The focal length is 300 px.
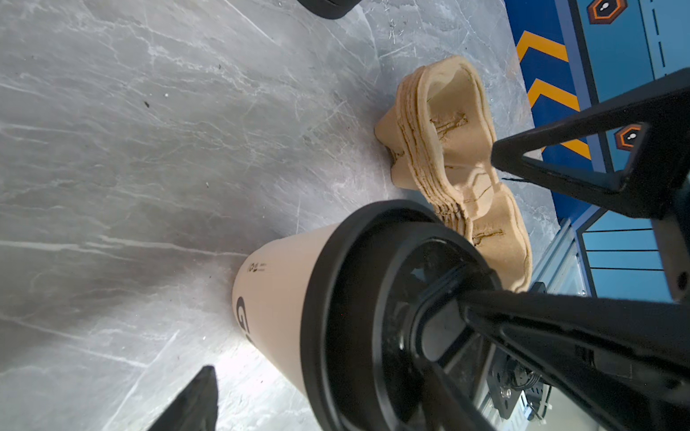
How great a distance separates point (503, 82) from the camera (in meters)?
0.482

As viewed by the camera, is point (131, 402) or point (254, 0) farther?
point (254, 0)

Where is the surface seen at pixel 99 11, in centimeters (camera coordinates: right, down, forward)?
(-12.9, -10.1, 14.6)

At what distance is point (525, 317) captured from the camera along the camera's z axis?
102mm

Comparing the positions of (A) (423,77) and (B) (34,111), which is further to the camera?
(A) (423,77)

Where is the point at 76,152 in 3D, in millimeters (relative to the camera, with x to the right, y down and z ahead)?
(-131, -29, 136)

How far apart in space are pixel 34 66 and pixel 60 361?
0.422 ft

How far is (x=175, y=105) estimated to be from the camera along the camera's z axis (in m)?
0.167

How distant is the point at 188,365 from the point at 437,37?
0.400 m

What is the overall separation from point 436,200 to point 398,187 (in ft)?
0.176

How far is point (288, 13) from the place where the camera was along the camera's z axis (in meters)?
0.225

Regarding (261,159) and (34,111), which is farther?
(261,159)

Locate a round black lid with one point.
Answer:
(342, 301)

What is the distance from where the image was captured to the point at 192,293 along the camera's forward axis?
166mm

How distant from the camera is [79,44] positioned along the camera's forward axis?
0.139m

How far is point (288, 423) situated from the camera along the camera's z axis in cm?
19.8

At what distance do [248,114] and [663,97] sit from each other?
0.208m

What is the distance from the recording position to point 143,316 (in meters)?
0.149
